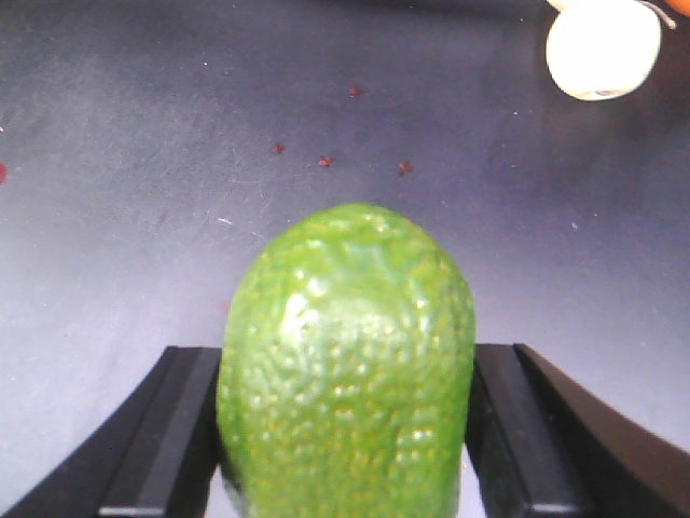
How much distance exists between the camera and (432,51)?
51.0 cm

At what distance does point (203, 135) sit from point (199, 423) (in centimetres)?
45.5

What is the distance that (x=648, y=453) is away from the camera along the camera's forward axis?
74 mm

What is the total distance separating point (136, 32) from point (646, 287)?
54.5cm

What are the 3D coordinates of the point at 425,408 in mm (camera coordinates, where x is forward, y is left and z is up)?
(93, -14, -29)

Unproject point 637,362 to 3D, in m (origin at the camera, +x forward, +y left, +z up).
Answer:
(0.392, -0.216, -0.089)

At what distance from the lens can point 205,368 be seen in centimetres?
10.8

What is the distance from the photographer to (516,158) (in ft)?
1.512

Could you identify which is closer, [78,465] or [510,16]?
[78,465]

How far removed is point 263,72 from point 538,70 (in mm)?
261

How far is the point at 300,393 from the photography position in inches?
3.55

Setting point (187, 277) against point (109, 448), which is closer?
point (109, 448)

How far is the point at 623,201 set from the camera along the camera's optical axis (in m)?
0.434

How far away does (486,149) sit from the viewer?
0.468 m

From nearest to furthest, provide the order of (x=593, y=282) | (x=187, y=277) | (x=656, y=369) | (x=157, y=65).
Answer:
(x=656, y=369), (x=593, y=282), (x=187, y=277), (x=157, y=65)

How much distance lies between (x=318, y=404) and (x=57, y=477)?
0.040 metres

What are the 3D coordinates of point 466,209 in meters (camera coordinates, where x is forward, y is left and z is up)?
(0.452, -0.105, 0.026)

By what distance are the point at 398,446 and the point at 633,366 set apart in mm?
365

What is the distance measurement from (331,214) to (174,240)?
1.327 feet

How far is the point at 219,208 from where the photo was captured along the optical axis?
48.7cm

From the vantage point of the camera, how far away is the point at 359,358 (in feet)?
0.294

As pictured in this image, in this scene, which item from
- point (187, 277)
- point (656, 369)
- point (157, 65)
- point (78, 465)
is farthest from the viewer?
point (157, 65)

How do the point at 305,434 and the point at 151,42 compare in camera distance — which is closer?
the point at 305,434
